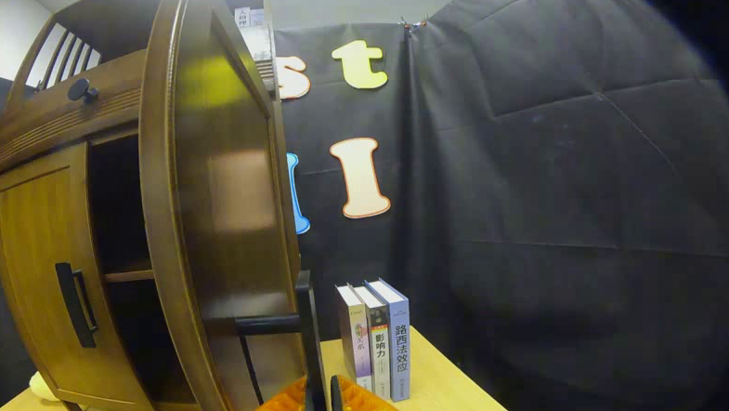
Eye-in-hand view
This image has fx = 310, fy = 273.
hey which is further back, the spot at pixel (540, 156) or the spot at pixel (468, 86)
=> the spot at pixel (468, 86)
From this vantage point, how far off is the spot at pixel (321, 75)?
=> 115.0 cm
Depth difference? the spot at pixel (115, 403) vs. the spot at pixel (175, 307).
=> 17.7 cm
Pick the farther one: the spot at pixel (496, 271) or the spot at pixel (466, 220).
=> the spot at pixel (466, 220)
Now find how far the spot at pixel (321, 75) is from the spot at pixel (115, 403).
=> 136.1 cm
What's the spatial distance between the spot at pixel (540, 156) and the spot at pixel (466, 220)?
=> 32.0 cm
